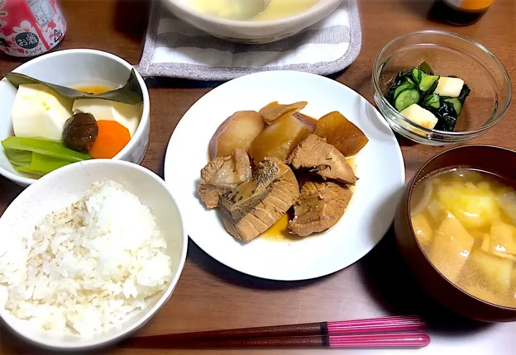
* **the white tofu cube at (111,111) span:** 5.5 centimetres
* **further back: the glass bowl at (444,65) or the white round plate at (311,248):** the glass bowl
* **estimated depth of the carrot slice at (109,139):** 47.3 centimetres
* **the carrot slice at (109,139) aperture needed:** 3.4 centimetres
* **the wooden chopstick at (296,342) tip-to-tip length:** 21.3 centimetres
* **the white round plate at (311,248) est. width:** 18.2 centimetres
